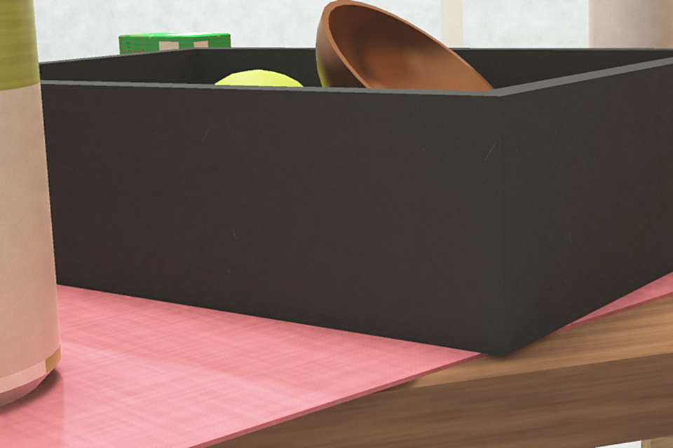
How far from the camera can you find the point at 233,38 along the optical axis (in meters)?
4.123

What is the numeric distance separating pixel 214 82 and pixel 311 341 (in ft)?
0.990

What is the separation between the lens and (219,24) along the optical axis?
13.536 feet

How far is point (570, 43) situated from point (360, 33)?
11.275 ft

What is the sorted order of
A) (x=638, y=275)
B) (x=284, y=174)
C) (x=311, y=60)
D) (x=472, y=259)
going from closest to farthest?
(x=472, y=259), (x=284, y=174), (x=638, y=275), (x=311, y=60)

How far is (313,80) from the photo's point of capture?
0.637 metres

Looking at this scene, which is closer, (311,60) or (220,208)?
(220,208)

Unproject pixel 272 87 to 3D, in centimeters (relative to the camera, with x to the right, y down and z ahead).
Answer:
(-2.1, -4.4, 41.8)

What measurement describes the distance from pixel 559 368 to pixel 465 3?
11.959 ft

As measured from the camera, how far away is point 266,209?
42.0 centimetres

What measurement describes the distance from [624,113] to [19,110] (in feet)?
0.646

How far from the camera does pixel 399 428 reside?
36.2 centimetres

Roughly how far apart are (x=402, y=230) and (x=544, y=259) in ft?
0.142

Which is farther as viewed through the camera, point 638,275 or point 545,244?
point 638,275

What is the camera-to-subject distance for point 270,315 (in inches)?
16.80

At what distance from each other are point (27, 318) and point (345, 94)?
4.56 inches

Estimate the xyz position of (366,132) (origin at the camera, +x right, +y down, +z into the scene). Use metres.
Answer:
(0.009, -0.027, 0.391)

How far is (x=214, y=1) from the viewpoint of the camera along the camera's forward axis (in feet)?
13.501

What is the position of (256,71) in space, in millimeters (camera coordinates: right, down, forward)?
(-36, -67, 579)

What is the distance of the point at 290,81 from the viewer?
575 mm

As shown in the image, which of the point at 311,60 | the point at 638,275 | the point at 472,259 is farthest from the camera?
the point at 311,60

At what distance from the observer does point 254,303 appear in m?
0.430

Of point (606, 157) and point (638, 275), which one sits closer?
point (606, 157)
